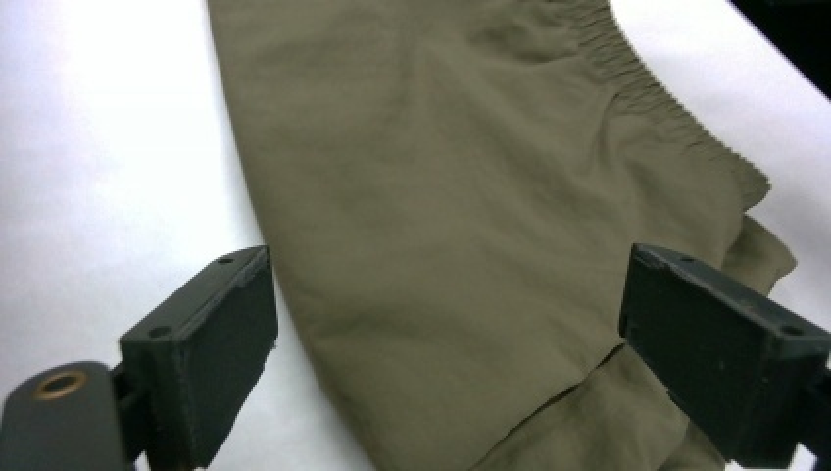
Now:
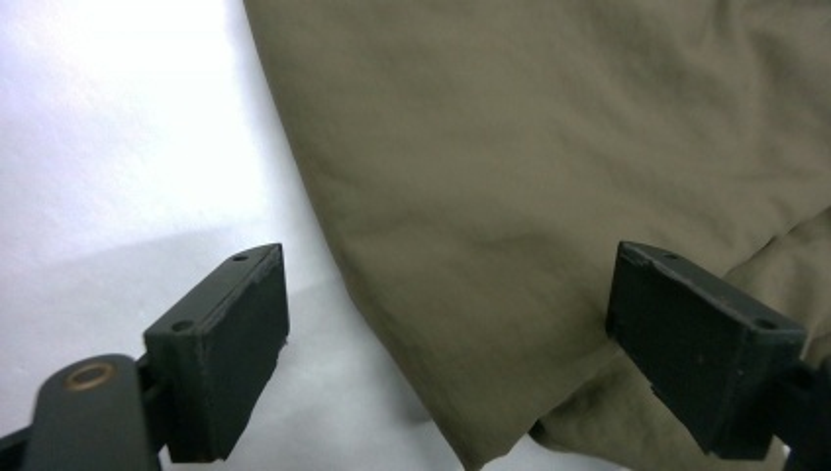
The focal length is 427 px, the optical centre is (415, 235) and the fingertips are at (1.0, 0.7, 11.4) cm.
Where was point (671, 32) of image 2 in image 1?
[563, 167]
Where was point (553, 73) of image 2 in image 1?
[476, 200]
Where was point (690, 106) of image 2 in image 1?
[585, 220]
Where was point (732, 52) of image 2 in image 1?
[612, 177]
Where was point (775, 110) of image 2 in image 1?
[650, 219]
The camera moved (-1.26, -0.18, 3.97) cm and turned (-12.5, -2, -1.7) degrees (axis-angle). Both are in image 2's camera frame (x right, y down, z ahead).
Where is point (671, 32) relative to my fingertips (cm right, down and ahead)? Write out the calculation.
In image 1: (563, 167)
Lens distortion: small
Without the rotation = (563, 167) rotated by (12.5, 2, 1.7) degrees = (593, 70)
Disparity in x = 593 − 671 = -78 px
Pixels from centre = 593 − 415 = 178 px
Depth = (focal length × move right − pixels from centre × move ahead) / disparity = (427 × (-1.26) − 178 × 3.97) / (-78) = (-538.02 − 706.66) / (-78) = -1244.68 / (-78) = 16.0 cm
Right of the camera ≈ 9.7 cm
Down from the camera ≈ -7.7 cm
From the fingertips = (right, down, depth) − fingertips = (9.7, -7.7, 16.0) − (1.0, 0.7, 11.4) = (8.7, -8.4, 4.6) cm
Between the fingers? no
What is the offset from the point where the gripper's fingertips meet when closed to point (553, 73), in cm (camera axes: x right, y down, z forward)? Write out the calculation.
In image 1: (476, 200)
Lens distortion: small
Without the rotation = (476, 200) rotated by (12.5, 2, 1.7) degrees = (497, 105)
Disparity in x = 497 − 553 = -56 px
Pixels from centre = 497 − 415 = 82 px
Depth = (focal length × move right − pixels from centre × move ahead) / disparity = (427 × (-1.26) − 82 × 3.97) / (-56) = (-538.02 − 325.54) / (-56) = -863.56 / (-56) = 15.4 cm
Right of the camera = (x − centre x) × depth / focal length = (553 − 415) × 15.4 / 427 = 5.0 cm
Down from the camera = (y − centre y) × depth / focal length = (73 − 235) × 15.4 / 427 = -5.8 cm
From the fingertips = (right, down, depth) − fingertips = (5.0, -5.8, 15.4) − (1.0, 0.7, 11.4) = (4.0, -6.5, 4.0) cm
Between the fingers? no
